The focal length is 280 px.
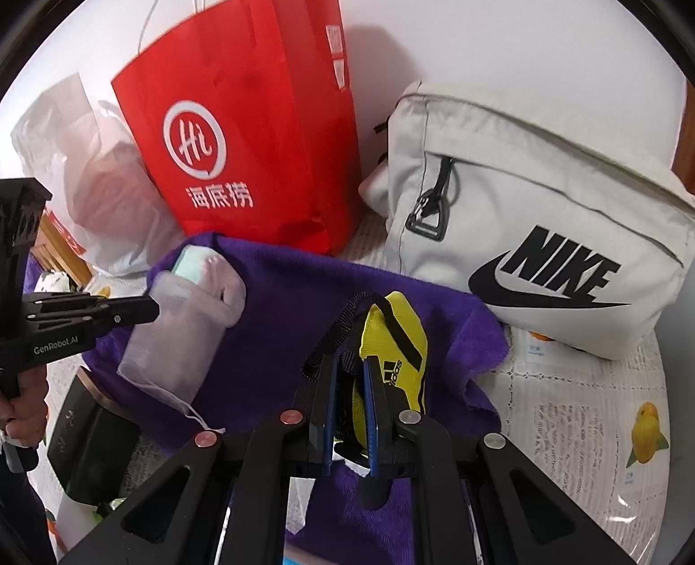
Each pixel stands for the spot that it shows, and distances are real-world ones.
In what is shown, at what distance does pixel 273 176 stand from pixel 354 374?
0.571ft

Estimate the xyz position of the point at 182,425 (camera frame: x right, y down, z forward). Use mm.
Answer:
(-138, 118, 177)

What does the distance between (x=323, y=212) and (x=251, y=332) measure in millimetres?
127

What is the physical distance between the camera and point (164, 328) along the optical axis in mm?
201

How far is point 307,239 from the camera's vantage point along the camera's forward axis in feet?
0.858

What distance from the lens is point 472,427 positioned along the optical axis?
0.452ft

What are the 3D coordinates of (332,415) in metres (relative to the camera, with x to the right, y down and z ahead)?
(-0.005, 0.042, 0.079)

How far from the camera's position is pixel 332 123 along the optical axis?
8.46 inches

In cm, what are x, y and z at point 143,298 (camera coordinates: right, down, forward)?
(-15.9, 1.1, 17.1)

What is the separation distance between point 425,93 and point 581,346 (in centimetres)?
24.9

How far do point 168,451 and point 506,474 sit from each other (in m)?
0.211

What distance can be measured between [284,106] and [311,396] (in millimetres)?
185

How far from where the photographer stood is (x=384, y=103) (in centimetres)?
25.9

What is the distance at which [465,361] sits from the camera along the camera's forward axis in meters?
0.167

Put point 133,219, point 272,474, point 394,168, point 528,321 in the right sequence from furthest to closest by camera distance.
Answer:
point 133,219 > point 394,168 > point 528,321 > point 272,474

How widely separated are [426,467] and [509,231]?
166mm

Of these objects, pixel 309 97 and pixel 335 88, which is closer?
pixel 309 97

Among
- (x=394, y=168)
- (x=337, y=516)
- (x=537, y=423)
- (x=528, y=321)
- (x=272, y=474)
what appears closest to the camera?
(x=272, y=474)

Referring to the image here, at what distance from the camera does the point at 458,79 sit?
0.216 metres

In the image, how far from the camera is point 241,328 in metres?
0.243

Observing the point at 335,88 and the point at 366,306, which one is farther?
the point at 335,88

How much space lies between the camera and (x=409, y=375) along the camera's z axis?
151mm

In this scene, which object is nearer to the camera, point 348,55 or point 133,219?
point 348,55
